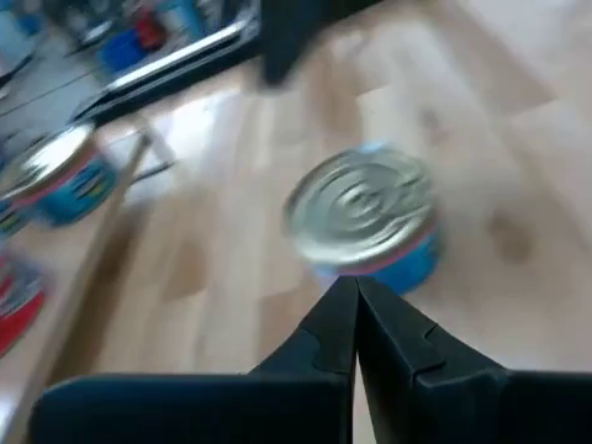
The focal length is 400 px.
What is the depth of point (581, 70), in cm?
27.7
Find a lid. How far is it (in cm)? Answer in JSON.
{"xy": [49, 158], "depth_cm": 31.2}
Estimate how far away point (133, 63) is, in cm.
445.1
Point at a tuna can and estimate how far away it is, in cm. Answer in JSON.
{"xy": [359, 209], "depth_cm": 20.7}
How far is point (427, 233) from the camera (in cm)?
20.0
